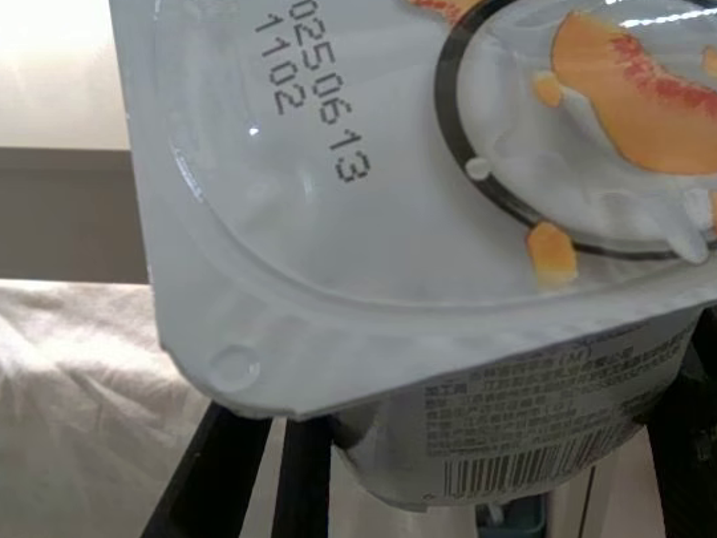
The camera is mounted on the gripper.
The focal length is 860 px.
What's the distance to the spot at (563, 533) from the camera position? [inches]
About 27.1 inches.
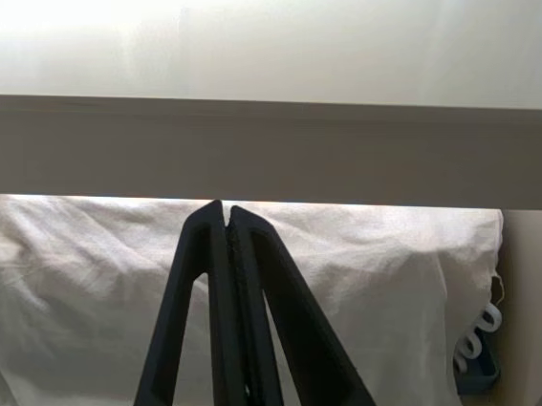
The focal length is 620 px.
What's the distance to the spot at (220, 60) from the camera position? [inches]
About 21.2 inches.
